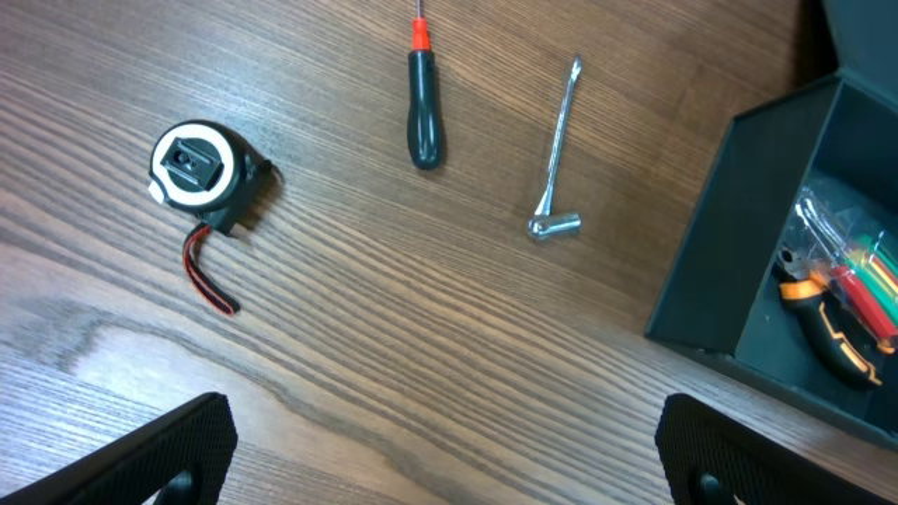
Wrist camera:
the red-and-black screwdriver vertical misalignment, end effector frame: Up 2 centimeters.
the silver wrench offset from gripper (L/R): Right 7 centimeters.
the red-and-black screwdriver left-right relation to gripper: Left.
